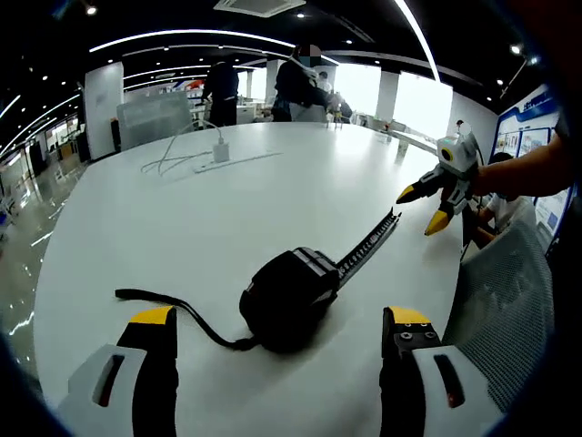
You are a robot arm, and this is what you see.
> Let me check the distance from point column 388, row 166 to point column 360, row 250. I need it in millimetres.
My estimate is 577 millimetres.
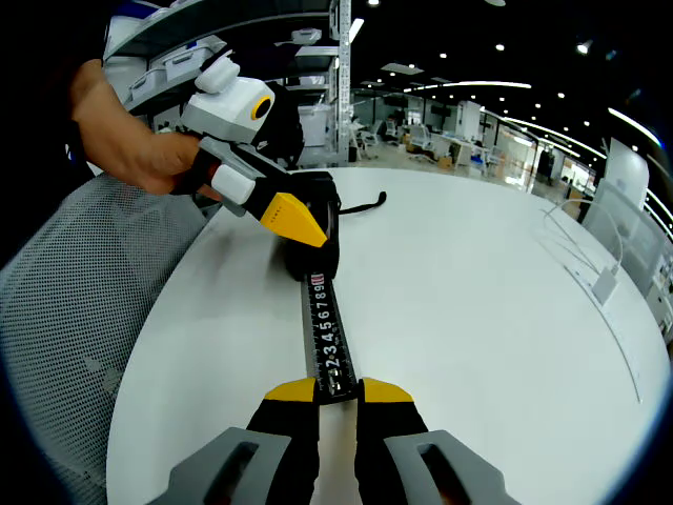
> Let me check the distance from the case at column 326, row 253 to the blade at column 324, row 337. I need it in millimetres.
My estimate is 76 millimetres.
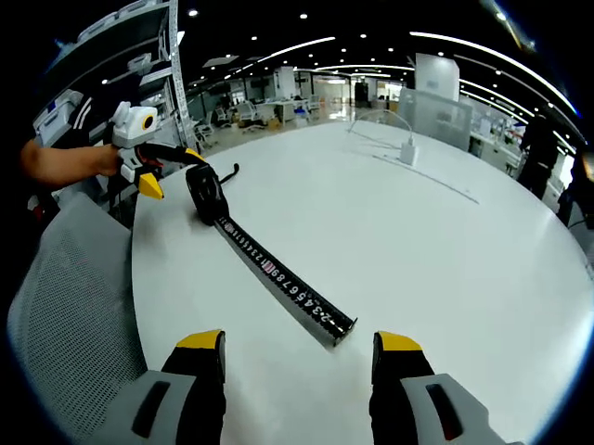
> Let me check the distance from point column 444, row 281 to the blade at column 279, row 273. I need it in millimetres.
My estimate is 190 millimetres.
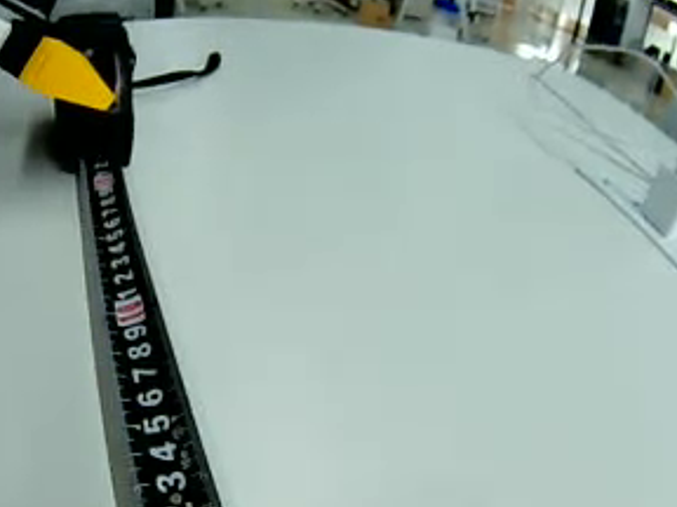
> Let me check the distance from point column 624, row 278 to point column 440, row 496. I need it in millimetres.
My estimate is 221 millimetres.
